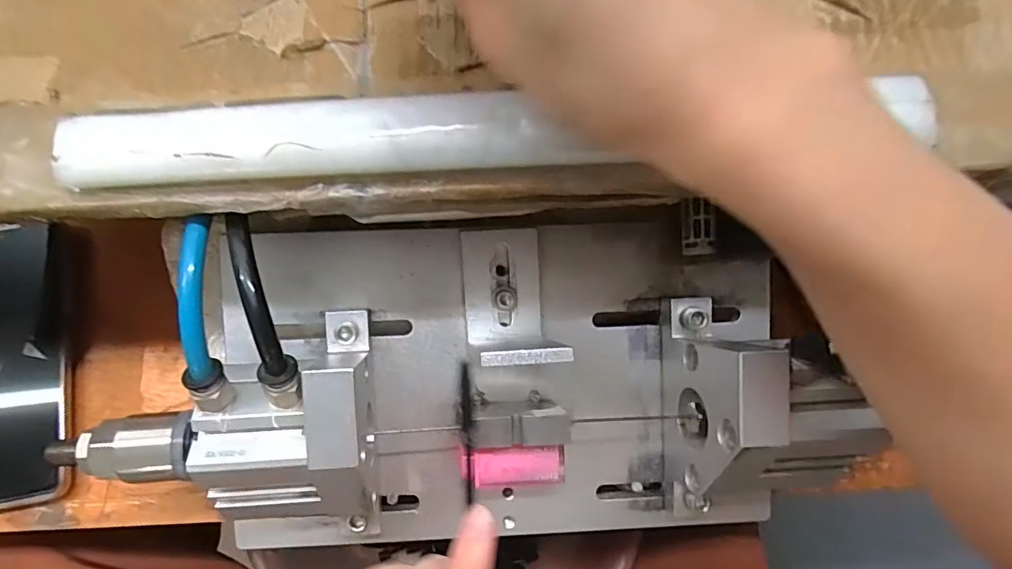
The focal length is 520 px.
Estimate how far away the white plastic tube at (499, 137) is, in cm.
17.8
